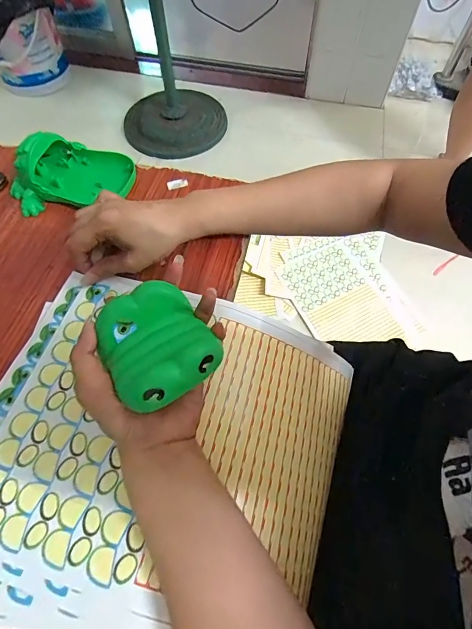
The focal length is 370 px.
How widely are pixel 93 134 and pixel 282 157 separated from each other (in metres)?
0.73

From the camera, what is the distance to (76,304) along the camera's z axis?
1.204 ft

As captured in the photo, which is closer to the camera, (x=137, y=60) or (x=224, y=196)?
(x=224, y=196)

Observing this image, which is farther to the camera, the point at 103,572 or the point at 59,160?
the point at 59,160

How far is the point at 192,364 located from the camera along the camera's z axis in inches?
10.44

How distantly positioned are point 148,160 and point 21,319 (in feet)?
3.38

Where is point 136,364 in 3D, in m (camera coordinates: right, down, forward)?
(-0.068, 0.028, 0.271)

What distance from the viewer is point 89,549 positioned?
0.969ft

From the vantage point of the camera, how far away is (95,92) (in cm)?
128.9

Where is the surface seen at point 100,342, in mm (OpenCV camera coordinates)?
(-101, 15, 290)

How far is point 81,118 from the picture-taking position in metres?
1.28

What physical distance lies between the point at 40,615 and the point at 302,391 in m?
0.23

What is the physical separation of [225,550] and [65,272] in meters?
0.28

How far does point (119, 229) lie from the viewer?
1.072ft

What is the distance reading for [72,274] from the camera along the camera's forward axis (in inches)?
14.97

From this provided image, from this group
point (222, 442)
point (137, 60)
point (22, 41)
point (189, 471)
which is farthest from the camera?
point (137, 60)

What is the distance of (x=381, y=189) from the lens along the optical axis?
31.9cm

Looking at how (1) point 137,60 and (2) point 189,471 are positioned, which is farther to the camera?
(1) point 137,60

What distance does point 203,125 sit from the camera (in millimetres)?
1172

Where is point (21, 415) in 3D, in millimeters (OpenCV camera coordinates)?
(-173, 74, 329)

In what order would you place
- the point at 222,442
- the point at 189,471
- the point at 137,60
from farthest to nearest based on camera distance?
the point at 137,60, the point at 222,442, the point at 189,471

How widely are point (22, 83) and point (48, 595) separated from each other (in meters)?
1.59

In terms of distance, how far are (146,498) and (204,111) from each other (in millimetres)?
1252
